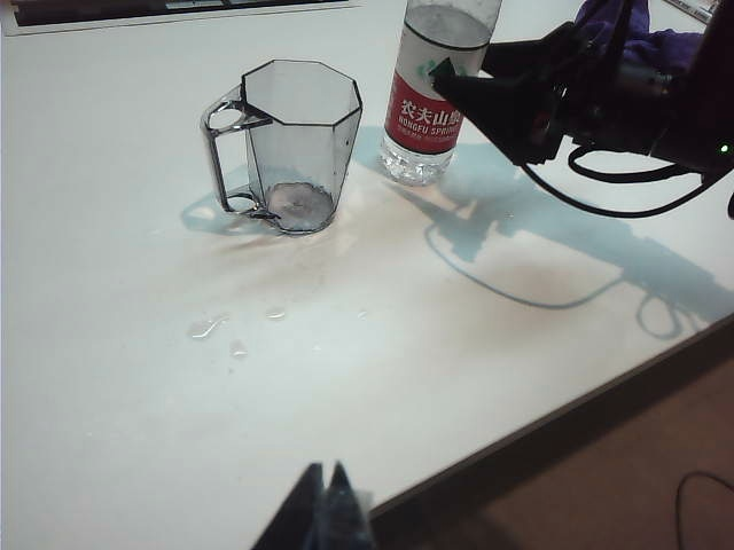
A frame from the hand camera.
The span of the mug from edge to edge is 0.100 meters.
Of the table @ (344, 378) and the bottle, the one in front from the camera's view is the table.
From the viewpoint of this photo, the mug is 0.332 meters away.
